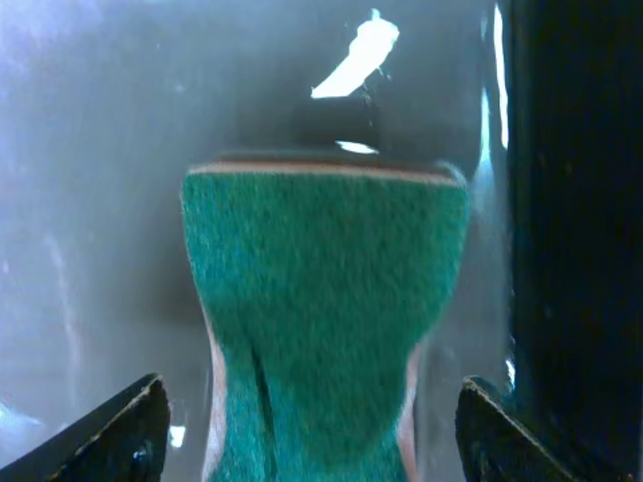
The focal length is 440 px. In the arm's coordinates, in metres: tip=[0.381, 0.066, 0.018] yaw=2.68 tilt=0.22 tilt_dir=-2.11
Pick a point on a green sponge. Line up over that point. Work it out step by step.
Green sponge: pixel (324, 241)
Where the gripper would land: (309, 353)
Error right in the picture ≈ 0.003 m
Error up in the picture ≈ 0.037 m
Picture right, in the arm's axes = (cos(yaw), sin(yaw)) = (cos(2.68), sin(2.68)) = (-0.895, 0.445)
Picture up, in the arm's axes = (-sin(yaw), cos(yaw)) = (-0.445, -0.895)
Move = error right · picture right + error up · picture up = 0.003 · (-0.895, 0.445) + 0.037 · (-0.445, -0.895) = (-0.019, -0.032) m
Target = tip + move = (0.381, 0.066) + (-0.019, -0.032) = (0.362, 0.034) m
Distance to move = √((-0.019)² + (-0.032)²) = 0.037 m
Already lined up (within 0.02 m)? 0.037 ≥ 0.02, so no
